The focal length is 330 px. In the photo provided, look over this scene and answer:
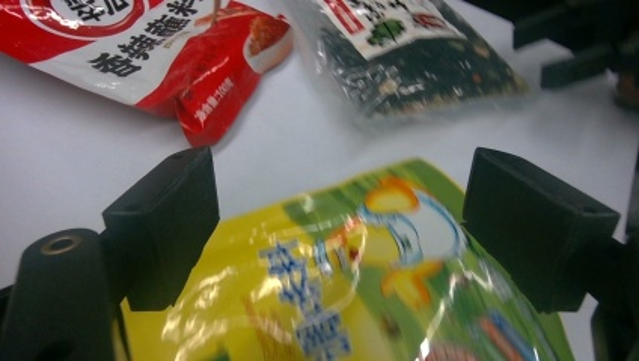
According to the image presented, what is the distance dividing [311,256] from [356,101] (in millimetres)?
126

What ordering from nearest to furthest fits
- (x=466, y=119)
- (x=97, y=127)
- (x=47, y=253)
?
1. (x=47, y=253)
2. (x=97, y=127)
3. (x=466, y=119)

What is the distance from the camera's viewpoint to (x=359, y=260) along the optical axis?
15.6cm

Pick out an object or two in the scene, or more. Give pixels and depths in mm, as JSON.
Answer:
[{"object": "pouch", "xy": [332, 288], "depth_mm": 147}]

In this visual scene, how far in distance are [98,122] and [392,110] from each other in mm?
189

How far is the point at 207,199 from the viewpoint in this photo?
95 mm

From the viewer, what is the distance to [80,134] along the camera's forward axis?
191 mm

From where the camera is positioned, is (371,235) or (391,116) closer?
(371,235)

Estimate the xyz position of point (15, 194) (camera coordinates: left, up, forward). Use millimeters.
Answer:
(153, -7, 163)

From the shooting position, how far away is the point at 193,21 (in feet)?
0.79

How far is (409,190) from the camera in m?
0.19

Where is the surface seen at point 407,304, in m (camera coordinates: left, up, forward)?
(-0.039, -0.055, 0.145)

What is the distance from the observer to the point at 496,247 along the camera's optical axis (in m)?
0.09

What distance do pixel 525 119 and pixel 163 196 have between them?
29.6 centimetres

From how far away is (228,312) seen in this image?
5.28 inches

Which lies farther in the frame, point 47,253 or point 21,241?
point 21,241

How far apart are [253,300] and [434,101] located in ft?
0.60

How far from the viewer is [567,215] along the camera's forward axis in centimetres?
6.9
